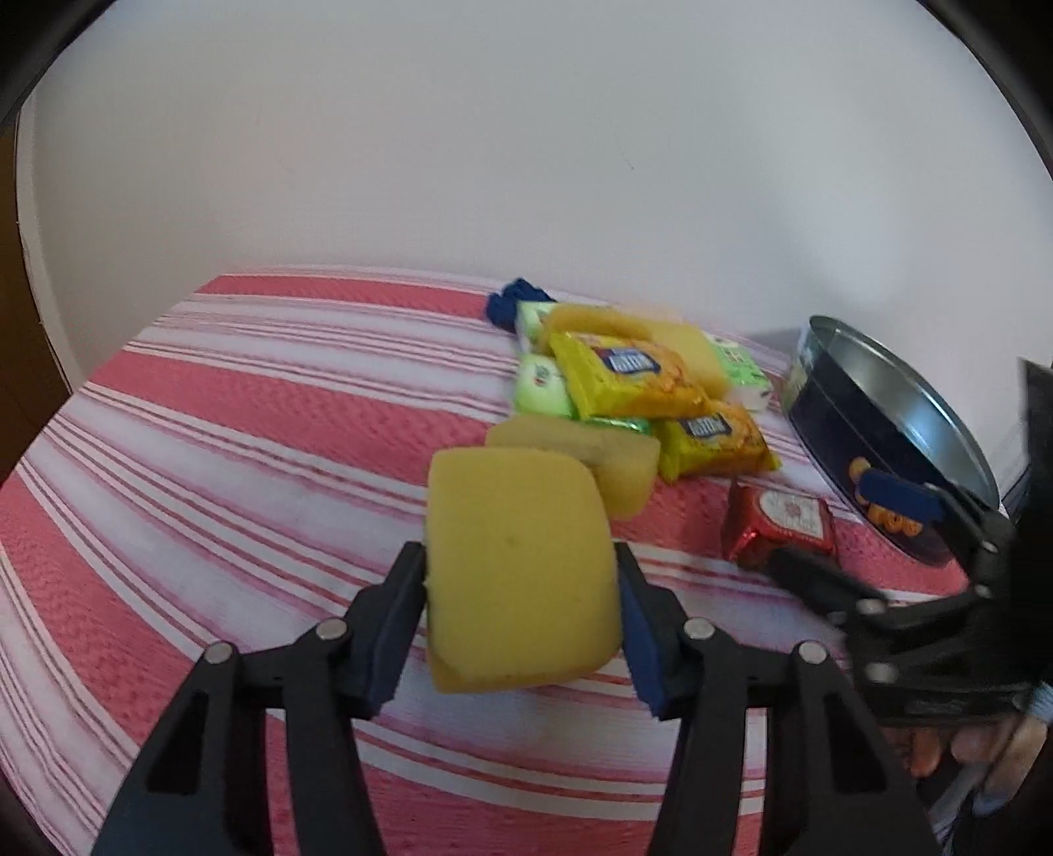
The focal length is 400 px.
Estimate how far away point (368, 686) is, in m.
0.063
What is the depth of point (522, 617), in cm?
9.5
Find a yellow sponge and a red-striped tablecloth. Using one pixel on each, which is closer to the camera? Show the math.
Yellow sponge: at (517, 567), depth ≈ 10.2 cm
Red-striped tablecloth: at (251, 448), depth ≈ 18.6 cm
Depths: 10.2 < 18.6
Closer to the camera: yellow sponge
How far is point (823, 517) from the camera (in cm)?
16.0
